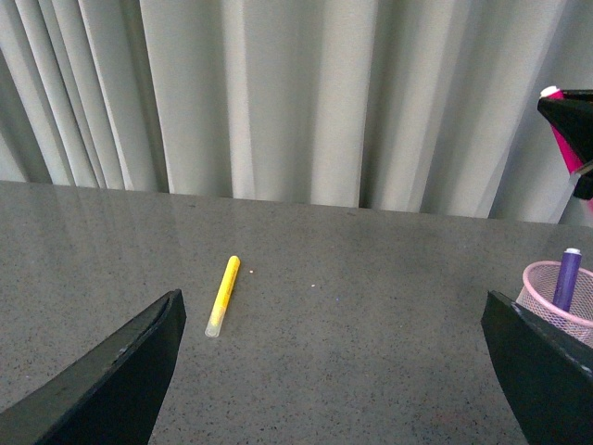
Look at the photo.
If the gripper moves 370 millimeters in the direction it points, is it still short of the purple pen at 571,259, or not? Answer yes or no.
No
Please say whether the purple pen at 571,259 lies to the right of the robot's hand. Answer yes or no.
Yes
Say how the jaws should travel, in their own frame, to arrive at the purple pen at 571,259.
Right 265 millimeters; down 139 millimeters; forward 222 millimeters
